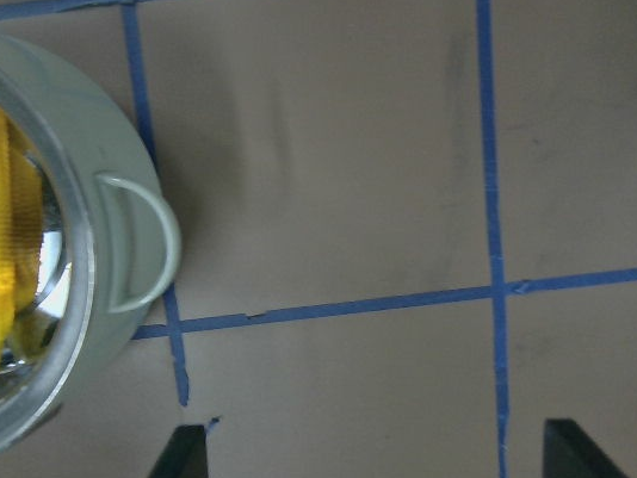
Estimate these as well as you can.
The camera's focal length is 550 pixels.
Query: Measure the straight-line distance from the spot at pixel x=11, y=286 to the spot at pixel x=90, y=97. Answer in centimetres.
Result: 12.3cm
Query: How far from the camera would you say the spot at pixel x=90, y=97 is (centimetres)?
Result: 32.7cm
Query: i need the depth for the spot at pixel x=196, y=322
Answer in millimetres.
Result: 415mm
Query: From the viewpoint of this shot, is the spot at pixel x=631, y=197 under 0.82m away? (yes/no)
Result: yes
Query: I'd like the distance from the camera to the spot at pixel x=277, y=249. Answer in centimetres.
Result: 40.6cm
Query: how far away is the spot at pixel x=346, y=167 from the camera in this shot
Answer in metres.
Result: 0.394m
